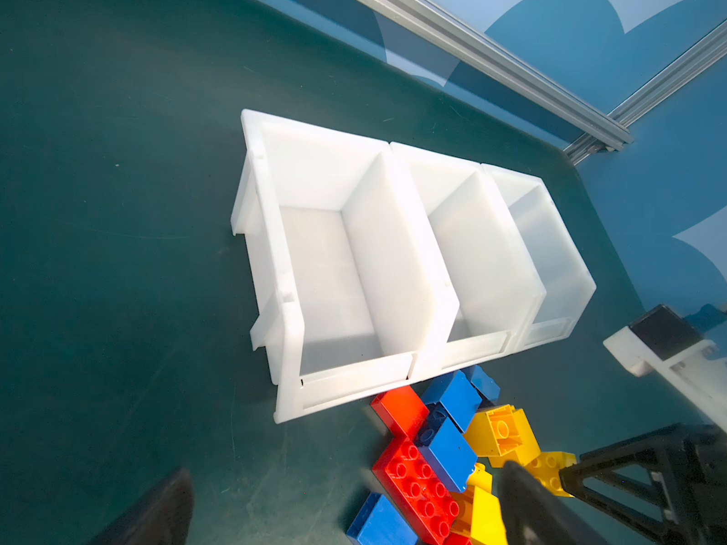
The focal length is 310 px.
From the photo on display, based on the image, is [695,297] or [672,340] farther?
[695,297]

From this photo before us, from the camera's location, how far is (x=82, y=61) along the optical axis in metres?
0.236

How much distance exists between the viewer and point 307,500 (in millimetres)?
190

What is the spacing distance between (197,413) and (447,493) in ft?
0.610

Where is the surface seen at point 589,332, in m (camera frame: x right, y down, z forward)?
(0.328, 0.083, 0.465)

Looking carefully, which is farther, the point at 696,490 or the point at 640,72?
the point at 640,72

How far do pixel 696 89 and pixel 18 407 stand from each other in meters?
1.016

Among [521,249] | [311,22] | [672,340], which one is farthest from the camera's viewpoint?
[311,22]

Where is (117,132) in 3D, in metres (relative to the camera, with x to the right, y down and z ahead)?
(-0.186, -0.099, 0.227)

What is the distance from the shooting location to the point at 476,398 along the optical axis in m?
0.260

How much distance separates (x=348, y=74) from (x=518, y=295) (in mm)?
335

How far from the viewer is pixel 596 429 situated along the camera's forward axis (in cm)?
37.9

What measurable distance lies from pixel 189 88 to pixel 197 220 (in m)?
0.131

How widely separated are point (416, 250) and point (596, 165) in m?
0.744

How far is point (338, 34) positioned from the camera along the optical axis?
44.2 centimetres

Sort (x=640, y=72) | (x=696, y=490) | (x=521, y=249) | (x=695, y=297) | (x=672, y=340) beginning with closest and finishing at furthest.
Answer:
(x=696, y=490) → (x=672, y=340) → (x=521, y=249) → (x=695, y=297) → (x=640, y=72)

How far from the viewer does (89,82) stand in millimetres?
232

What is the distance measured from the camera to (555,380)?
14.87 inches

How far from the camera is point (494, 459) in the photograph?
0.271 metres

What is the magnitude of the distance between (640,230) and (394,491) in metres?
0.744

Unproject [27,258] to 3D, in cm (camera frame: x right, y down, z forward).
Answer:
(-19.7, -0.8, 16.7)

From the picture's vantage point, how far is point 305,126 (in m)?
0.219

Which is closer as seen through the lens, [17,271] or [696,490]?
[17,271]
